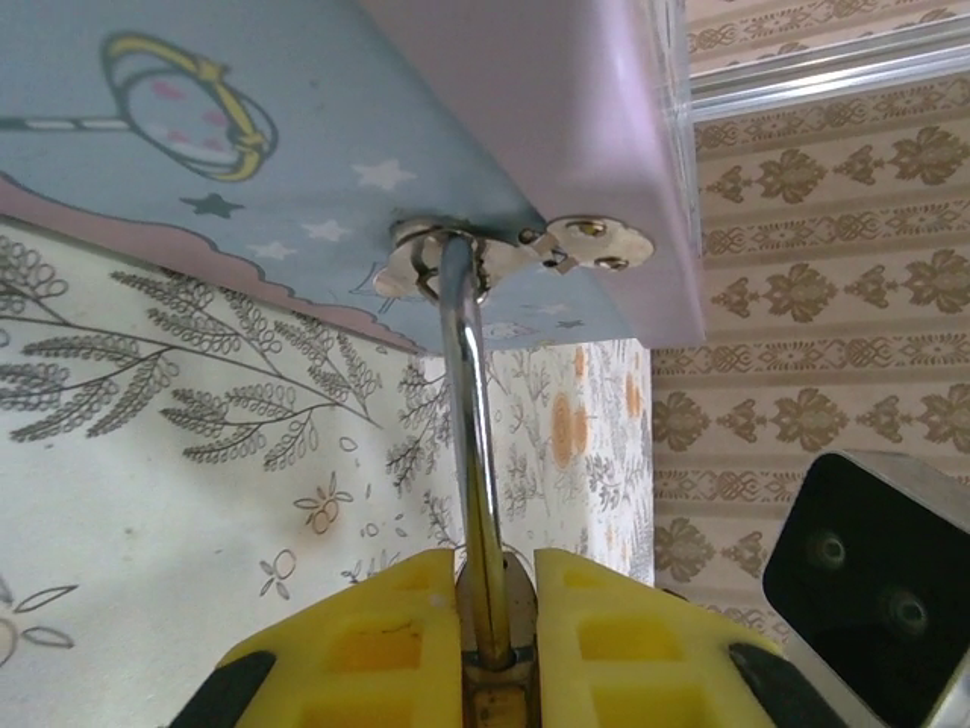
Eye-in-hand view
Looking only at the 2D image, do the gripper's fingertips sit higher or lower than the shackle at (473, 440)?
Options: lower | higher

lower

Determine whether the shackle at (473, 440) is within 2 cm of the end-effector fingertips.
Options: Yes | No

No

